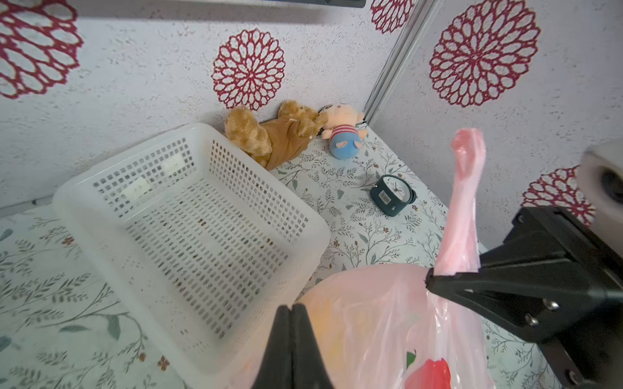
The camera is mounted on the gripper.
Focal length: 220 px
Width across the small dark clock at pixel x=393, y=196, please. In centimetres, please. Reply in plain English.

Around 9.9 cm, I'd say.

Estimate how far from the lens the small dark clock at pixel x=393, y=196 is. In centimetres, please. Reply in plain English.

51.1 cm, roughly.

